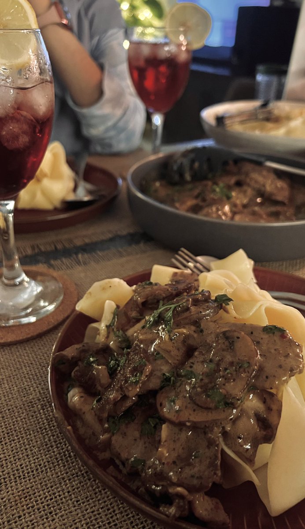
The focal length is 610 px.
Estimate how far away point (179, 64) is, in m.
0.904
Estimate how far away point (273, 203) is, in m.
0.769
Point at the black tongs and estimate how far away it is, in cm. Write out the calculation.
Position in the image: (247, 114)
Opposite edges: (215, 121), (273, 109)
Size in the image = √((273 - 215)² + (121 - 109)²) = 59 px
Real size ≈ 9.8 cm
Depth = focal length · real size / size in the image = 610 · 9.8 / 59 = 101.3 cm
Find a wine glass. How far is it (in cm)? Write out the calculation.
Position in the image: (158, 72)
Opposite edges: (152, 27), (158, 151)
Size in the image = √((158 - 152)² + (151 - 27)²) = 124 px
Real size ≈ 18.5 cm
Depth = focal length · real size / size in the image = 610 · 18.5 / 124 = 91.0 cm
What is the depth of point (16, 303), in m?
0.614
